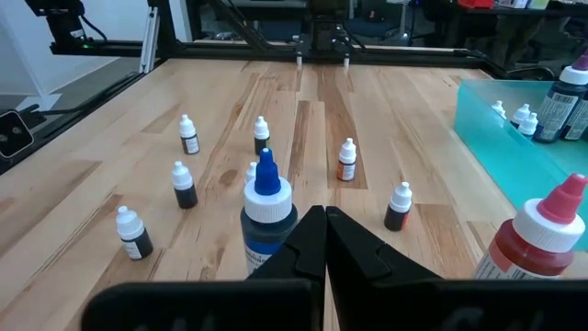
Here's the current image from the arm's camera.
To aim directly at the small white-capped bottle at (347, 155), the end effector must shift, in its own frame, down.
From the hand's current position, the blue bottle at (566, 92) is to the right.
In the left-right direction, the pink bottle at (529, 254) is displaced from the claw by 111 millimeters to the right.
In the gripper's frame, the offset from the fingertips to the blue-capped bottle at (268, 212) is 27 millimeters to the left, 26 millimeters down and 50 millimeters forward.
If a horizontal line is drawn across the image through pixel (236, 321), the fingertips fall above it.
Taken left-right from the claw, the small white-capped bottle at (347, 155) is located 40 millimeters to the right.
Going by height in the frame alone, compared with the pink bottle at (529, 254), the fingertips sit higher.
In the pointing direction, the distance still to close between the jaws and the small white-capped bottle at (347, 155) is 205 millimeters.
